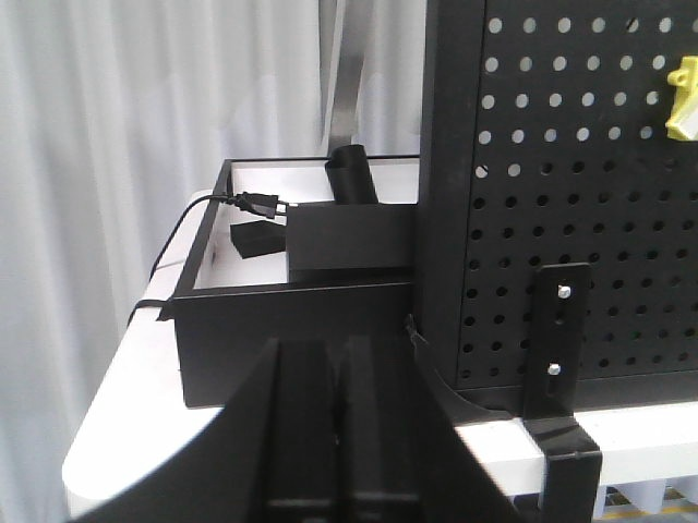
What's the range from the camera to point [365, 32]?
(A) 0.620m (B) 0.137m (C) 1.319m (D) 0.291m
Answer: A
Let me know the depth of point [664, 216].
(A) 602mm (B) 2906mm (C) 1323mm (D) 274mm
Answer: D
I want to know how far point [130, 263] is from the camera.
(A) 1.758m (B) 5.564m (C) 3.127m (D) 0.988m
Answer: D
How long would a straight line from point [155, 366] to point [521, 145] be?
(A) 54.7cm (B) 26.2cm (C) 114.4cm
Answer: B
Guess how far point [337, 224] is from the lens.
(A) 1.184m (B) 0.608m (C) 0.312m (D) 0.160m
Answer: C
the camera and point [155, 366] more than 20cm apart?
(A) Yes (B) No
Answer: A
